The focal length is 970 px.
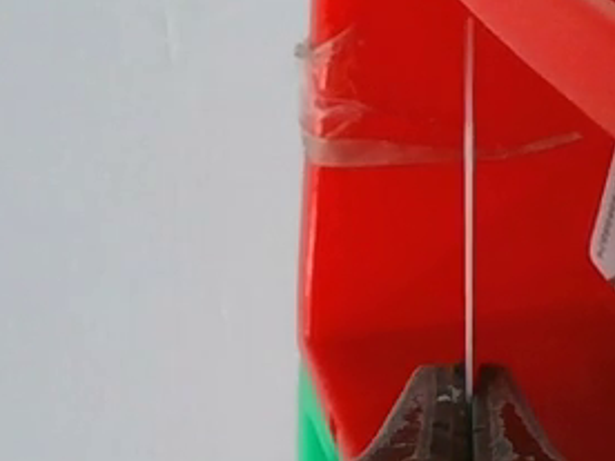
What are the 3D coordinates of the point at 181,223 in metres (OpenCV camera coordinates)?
(-0.049, -0.003, 0.412)

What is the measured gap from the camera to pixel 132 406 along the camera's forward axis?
46.6 centimetres

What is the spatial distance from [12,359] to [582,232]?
28.5 cm

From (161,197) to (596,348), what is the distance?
8.81 inches

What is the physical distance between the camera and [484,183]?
0.21 metres

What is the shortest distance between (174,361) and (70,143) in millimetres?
123

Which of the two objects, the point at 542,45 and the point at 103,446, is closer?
the point at 542,45

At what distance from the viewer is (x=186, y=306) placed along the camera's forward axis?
438mm

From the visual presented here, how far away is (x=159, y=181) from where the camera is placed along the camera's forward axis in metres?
0.40

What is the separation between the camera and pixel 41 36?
354 millimetres

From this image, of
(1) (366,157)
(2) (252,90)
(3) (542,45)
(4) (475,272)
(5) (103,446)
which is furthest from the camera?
(5) (103,446)

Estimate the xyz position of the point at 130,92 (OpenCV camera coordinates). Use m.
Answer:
(-0.062, -0.050, 0.372)

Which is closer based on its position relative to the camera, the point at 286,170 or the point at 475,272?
the point at 475,272

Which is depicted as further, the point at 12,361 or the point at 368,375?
the point at 12,361

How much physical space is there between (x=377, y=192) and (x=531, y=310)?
5.4 centimetres

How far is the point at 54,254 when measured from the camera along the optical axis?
0.41 meters

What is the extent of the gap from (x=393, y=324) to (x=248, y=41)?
6.94 inches

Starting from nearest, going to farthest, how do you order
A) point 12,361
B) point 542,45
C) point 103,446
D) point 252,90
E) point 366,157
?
1. point 542,45
2. point 366,157
3. point 252,90
4. point 12,361
5. point 103,446

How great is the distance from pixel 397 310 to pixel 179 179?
7.59 inches

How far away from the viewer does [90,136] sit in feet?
1.25

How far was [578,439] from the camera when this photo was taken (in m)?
0.20

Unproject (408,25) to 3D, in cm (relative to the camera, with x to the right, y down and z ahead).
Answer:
(2.0, -4.0, 18.7)

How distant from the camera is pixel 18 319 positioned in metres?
0.42
